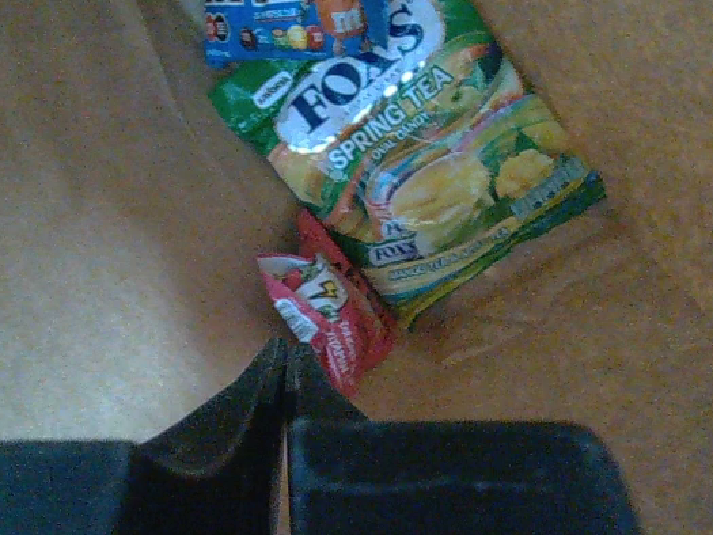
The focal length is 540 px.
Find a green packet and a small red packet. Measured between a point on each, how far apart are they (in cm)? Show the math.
Green packet: pixel (414, 144), depth: about 26.4 cm
Small red packet: pixel (323, 298), depth: about 24.4 cm
Difference across the image: about 8.8 cm
Depth difference = 26.4 - 24.4 = 2.0 cm
Total distance = sqrt(difference across the image^2 + depth difference^2) = sqrt(8.8^2 + 2.0^2) = 9.0 cm
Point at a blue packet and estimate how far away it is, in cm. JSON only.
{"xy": [266, 11], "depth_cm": 25.8}
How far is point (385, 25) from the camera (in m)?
0.246
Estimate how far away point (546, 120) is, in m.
0.257
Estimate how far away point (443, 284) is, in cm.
29.2
